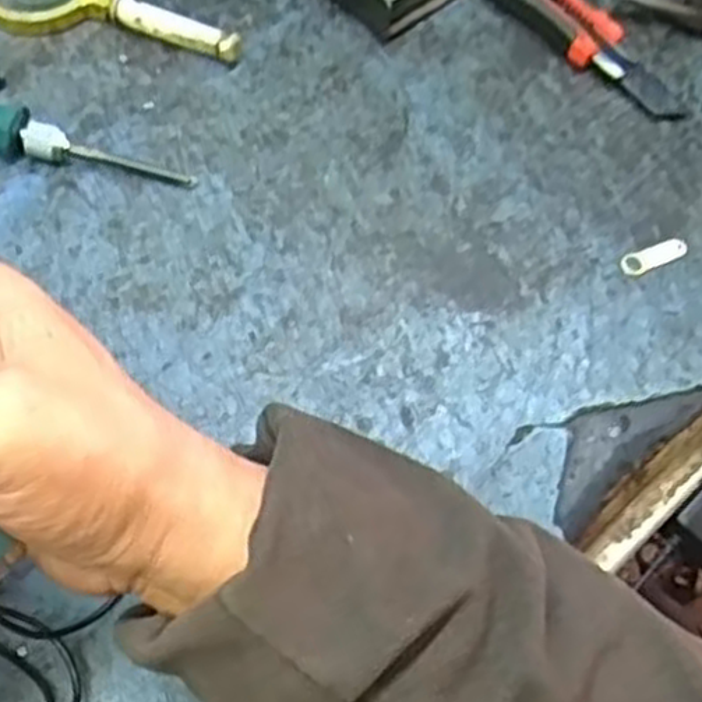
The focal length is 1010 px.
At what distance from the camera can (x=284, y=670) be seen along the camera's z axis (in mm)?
287

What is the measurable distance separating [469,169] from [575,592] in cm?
24.0

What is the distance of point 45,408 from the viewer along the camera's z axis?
26.4cm

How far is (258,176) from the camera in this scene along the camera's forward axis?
491mm

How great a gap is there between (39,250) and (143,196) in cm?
5.6

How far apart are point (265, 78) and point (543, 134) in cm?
14.3

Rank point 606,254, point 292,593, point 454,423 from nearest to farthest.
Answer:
1. point 292,593
2. point 454,423
3. point 606,254

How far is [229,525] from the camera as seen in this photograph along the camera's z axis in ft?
0.97

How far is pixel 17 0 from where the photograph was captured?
21.29 inches

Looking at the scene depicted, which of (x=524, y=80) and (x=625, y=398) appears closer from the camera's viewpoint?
(x=625, y=398)

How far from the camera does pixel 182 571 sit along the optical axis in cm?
29.4

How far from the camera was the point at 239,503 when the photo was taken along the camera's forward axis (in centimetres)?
30.1

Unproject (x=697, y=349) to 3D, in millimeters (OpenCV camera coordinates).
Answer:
(152, 1, 463)

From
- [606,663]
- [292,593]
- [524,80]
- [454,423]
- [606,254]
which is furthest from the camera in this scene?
[524,80]

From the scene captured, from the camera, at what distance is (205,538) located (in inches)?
11.49

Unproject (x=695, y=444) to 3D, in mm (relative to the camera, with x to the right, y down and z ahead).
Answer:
(157, 44, 474)

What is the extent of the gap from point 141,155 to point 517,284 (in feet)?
0.62

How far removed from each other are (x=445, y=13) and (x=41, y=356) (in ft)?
1.22

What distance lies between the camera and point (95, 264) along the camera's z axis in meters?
0.46

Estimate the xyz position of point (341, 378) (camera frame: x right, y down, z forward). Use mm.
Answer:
(-5, 13, 439)

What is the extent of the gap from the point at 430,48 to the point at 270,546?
35.2 centimetres

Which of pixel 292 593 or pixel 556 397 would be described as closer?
pixel 292 593
